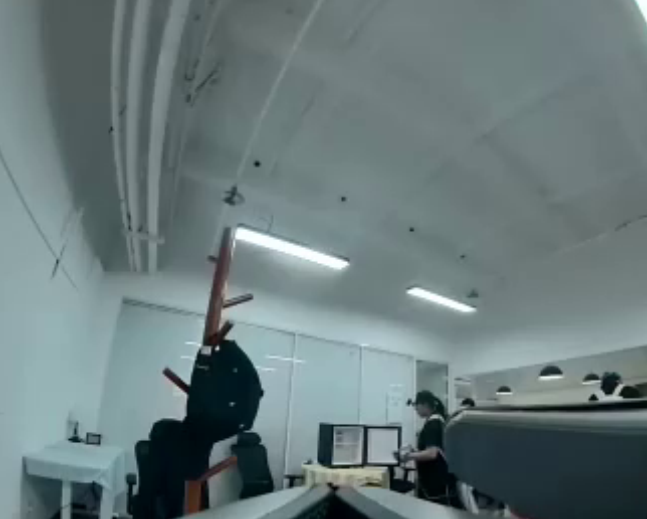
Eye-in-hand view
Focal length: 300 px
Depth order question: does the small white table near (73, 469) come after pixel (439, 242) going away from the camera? No
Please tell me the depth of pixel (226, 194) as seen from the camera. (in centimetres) 233 centimetres
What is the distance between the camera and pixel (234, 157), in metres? 3.12 metres
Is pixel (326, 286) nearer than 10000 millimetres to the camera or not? Yes
